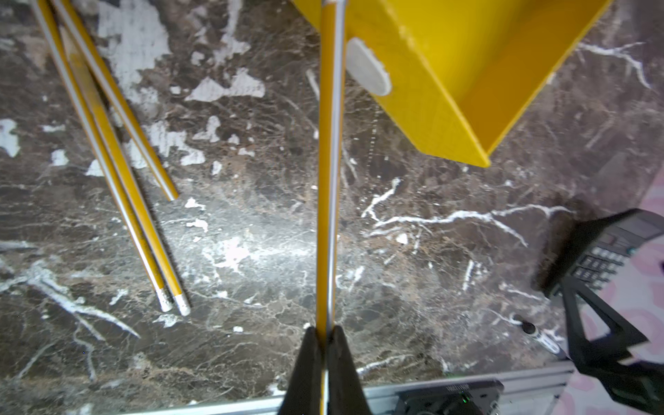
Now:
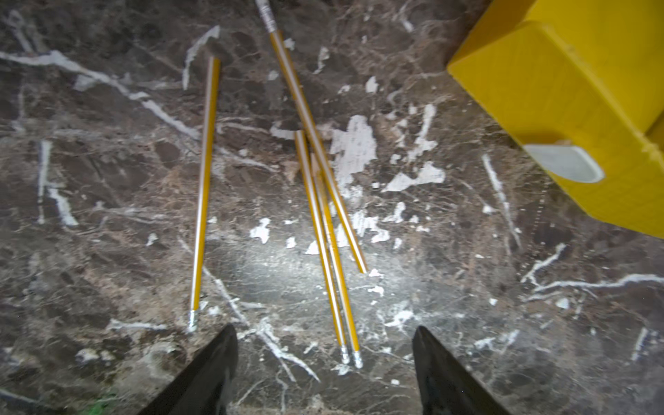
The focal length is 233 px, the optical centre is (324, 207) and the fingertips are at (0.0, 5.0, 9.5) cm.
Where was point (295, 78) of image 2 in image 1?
out of view
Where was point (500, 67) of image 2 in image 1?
out of view
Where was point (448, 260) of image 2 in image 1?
[281, 191]
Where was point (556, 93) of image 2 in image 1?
out of view
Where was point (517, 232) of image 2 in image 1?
[353, 164]
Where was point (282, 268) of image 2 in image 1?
[51, 193]
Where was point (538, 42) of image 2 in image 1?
out of view
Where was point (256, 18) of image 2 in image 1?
out of view
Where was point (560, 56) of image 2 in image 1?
out of view
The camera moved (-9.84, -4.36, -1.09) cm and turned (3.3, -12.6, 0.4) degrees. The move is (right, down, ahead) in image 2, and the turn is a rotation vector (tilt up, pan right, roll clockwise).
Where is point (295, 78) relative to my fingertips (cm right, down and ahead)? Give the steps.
Match in image 1: out of view, so can't triangulate
Estimated depth ≈ 15.4 cm
Right of the camera ≈ -1.9 cm
Down from the camera ≈ -8.0 cm
Offset = (right, down, depth) - fingertips = (-1.9, -8.0, 15.4) - (0.0, 5.0, 9.5) = (-1.9, -13.0, 5.9) cm
Would closing now pinch that exact spot? no
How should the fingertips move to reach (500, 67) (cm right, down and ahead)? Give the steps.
Match in image 1: out of view, so can't triangulate
Estimated depth ≈ 12.9 cm
Right of the camera ≈ 9.8 cm
Down from the camera ≈ -7.3 cm
Offset = (right, down, depth) - fingertips = (9.8, -7.3, 12.9) - (0.0, 5.0, 9.5) = (9.8, -12.3, 3.4) cm
Would closing now pinch that exact spot? no
